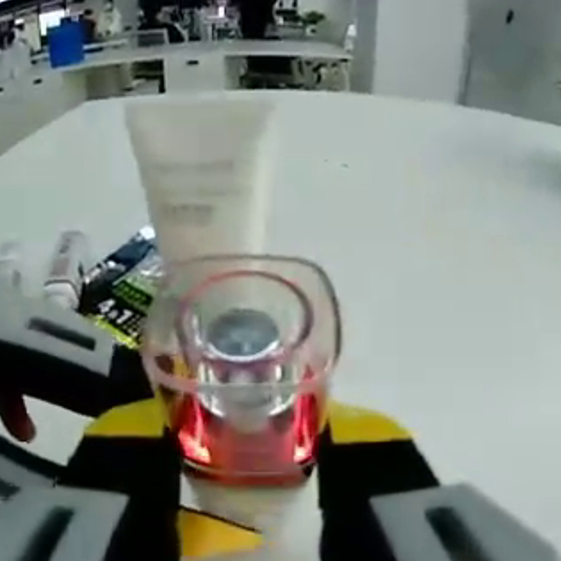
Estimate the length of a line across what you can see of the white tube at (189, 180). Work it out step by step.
Actual size ≈ 5.4 cm
Edge pixels: (142, 183), (270, 177)
Apparent size = √((270 − 142)² + (183 − 177)²) = 128 px
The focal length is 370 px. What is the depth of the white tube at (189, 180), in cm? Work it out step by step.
Depth = focal length × actual size ÷ apparent size = 370 × 5.4 ÷ 128 = 15.6 cm
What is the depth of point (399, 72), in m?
2.40
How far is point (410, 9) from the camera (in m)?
2.10
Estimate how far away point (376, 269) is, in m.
0.34
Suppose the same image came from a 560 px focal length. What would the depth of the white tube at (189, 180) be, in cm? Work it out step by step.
Depth = focal length × actual size ÷ apparent size = 560 × 5.4 ÷ 128 = 23.6 cm
